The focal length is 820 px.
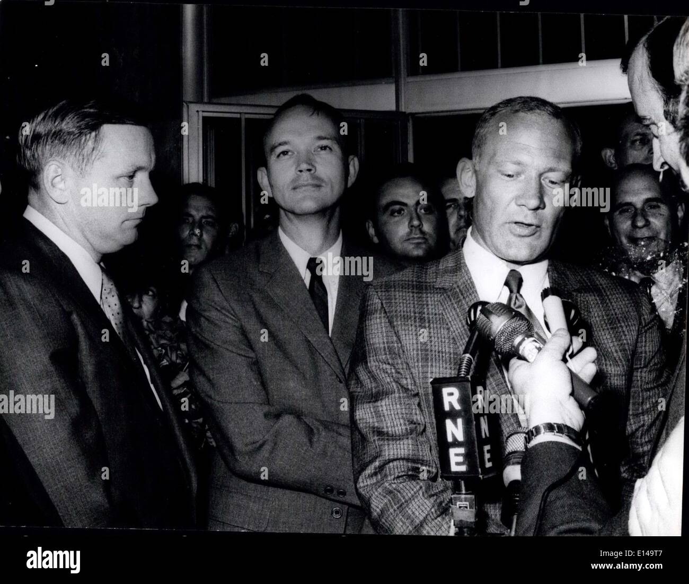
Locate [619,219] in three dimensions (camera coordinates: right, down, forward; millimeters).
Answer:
(790, -209, 2355)

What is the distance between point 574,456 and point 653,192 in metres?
0.85

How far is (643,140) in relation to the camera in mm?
2383

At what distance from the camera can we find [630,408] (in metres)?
2.25

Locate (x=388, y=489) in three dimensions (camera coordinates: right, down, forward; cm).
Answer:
(11, 52, 214)

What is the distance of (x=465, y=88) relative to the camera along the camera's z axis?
7.86ft

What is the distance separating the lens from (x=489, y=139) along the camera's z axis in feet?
7.54

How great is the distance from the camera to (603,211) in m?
2.33

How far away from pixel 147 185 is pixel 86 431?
701 millimetres

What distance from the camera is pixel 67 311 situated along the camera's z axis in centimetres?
222

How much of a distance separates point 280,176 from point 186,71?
44cm

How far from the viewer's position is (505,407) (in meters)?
2.24

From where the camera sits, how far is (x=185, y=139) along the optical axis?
7.72 ft

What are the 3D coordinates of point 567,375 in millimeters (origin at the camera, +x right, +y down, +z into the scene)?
(574, 214, 2109)

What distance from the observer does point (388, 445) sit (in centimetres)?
214

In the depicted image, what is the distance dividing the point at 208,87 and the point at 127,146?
30 centimetres

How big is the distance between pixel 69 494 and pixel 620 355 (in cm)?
154

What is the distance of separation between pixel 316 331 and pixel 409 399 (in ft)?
1.05
